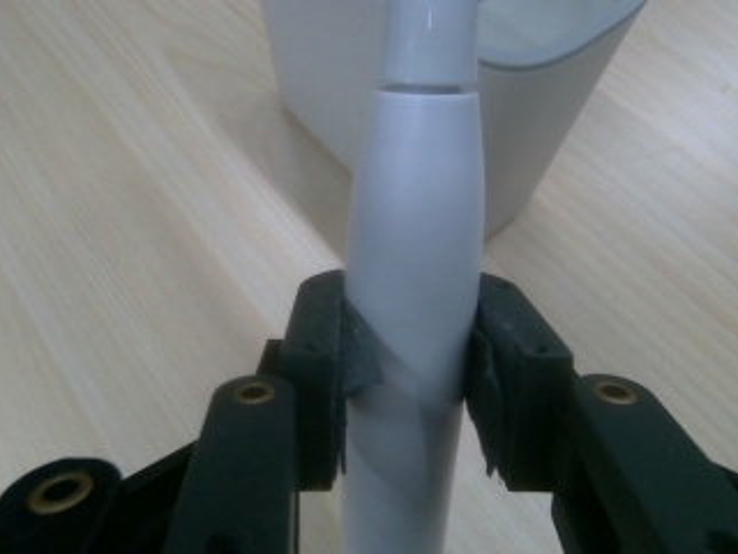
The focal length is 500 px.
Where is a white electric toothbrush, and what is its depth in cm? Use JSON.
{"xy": [416, 201], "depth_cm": 7.9}
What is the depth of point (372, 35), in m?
0.162
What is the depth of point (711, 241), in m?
0.242
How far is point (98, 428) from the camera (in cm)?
20.1
